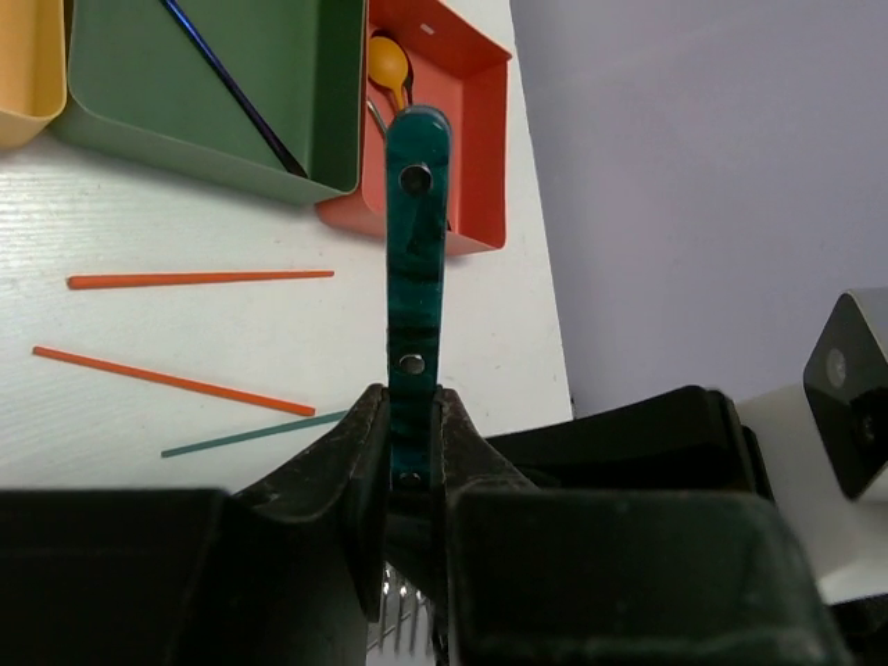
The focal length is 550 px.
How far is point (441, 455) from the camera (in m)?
0.094
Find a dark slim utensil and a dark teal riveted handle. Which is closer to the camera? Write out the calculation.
Dark slim utensil: at (275, 144), depth: about 40.3 cm
Dark teal riveted handle: at (418, 139), depth: about 11.0 cm
Depths: 11.0 < 40.3
Closer: dark teal riveted handle
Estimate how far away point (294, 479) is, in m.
0.084
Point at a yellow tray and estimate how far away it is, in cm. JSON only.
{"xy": [32, 24], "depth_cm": 29.3}
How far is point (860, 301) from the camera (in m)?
0.138
